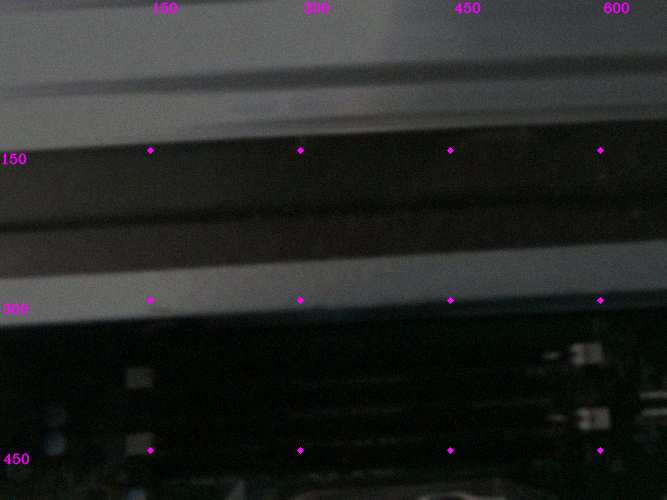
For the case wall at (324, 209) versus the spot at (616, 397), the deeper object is the spot at (616, 397).
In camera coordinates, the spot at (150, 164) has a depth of 65 mm.
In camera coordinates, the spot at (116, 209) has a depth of 64 mm.
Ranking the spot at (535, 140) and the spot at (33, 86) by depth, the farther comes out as the spot at (33, 86).
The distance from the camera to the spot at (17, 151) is 65 mm.
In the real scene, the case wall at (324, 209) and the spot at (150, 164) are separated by 19 mm, point to point.
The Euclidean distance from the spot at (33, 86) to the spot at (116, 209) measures 221 mm.
